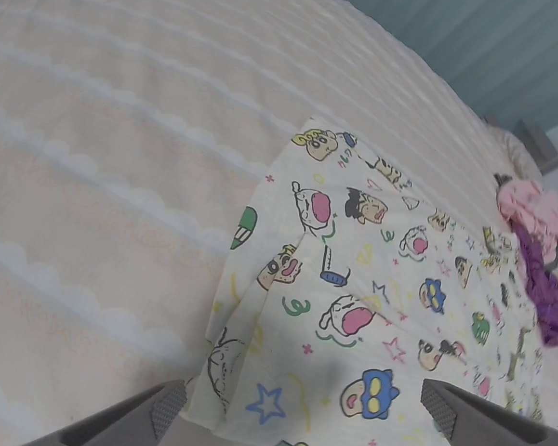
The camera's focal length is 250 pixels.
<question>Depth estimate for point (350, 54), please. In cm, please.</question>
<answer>I'd say 47.0 cm.</answer>
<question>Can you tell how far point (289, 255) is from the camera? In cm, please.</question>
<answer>Depth: 18.7 cm.</answer>
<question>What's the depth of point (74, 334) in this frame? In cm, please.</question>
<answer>That's 11.1 cm.</answer>
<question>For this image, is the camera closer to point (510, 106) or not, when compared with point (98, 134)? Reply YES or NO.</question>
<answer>NO.</answer>
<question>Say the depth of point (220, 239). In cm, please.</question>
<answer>Looks like 17.6 cm.</answer>
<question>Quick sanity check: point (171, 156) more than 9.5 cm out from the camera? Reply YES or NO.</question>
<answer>YES.</answer>
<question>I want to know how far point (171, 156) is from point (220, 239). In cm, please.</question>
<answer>Estimated: 7.9 cm.</answer>
